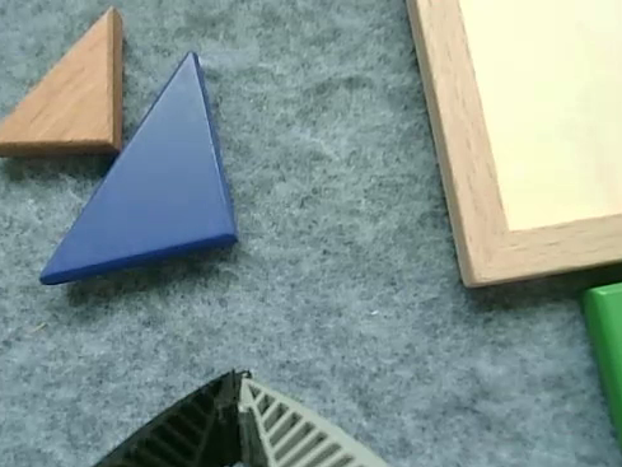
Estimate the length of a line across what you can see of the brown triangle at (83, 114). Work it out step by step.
Real size ≈ 2.5 cm
Opposite edges: (43, 76), (119, 148)
Size in pixels = √((119 − 43)² + (148 − 76)²) = 105 px
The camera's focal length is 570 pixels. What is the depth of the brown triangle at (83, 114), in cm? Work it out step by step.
Depth = focal length × real size ÷ size in pixels = 570 × 2.5 ÷ 105 = 13.6 cm
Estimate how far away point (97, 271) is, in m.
0.134
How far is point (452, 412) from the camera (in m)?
0.131
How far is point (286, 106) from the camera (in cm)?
14.2
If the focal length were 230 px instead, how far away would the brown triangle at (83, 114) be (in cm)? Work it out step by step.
Depth = focal length × real size ÷ size in pixels = 230 × 2.5 ÷ 105 = 5.5 cm
